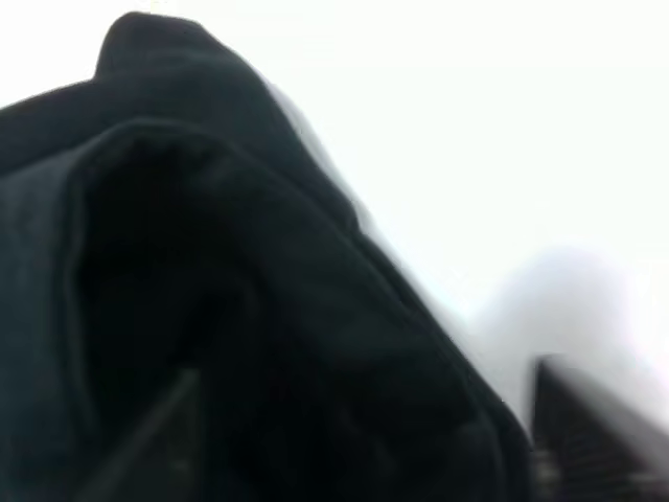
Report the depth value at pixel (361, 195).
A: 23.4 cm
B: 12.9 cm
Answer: A
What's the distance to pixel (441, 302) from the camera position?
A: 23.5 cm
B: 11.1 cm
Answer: A
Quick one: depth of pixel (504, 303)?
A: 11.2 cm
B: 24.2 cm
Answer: B
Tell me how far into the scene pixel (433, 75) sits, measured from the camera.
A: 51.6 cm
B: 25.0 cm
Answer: B
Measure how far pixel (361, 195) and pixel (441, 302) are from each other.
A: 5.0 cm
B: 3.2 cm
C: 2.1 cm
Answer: A
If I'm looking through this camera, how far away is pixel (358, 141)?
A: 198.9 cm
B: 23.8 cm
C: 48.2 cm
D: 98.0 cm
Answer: B
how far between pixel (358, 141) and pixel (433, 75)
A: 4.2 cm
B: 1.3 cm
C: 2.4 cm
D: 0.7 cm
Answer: A
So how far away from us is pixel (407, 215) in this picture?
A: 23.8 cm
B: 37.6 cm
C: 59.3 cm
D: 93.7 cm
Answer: A
